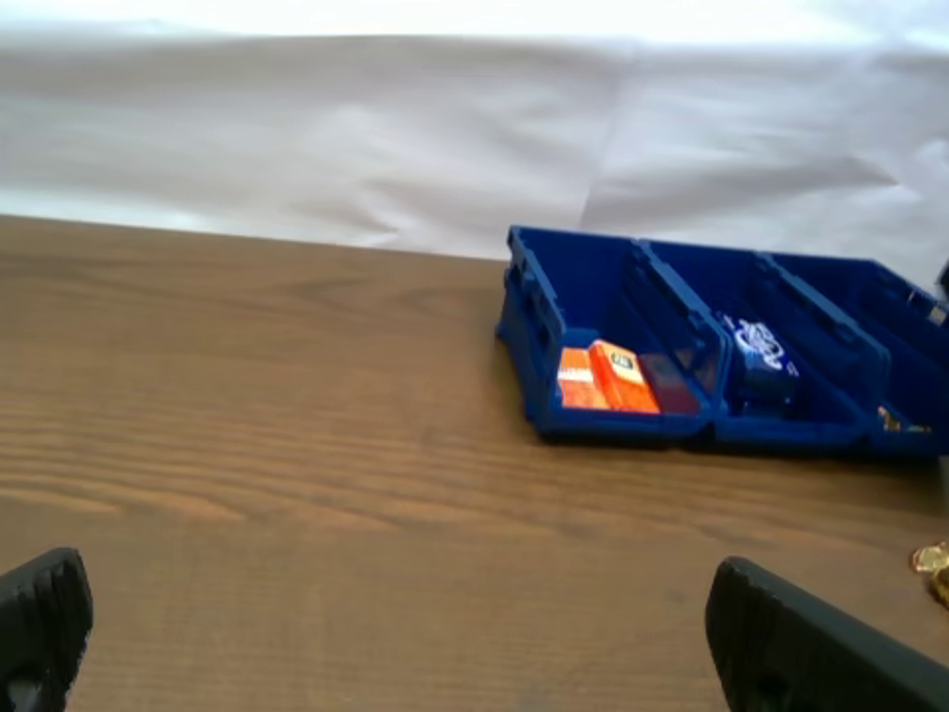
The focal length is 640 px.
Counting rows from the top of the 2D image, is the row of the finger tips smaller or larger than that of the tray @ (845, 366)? larger
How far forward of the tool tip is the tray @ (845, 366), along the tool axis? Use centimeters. approx. 29.4 centimetres
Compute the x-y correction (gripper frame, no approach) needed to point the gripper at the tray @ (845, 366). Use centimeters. right: 26.4 centimetres, down: 10.6 centimetres
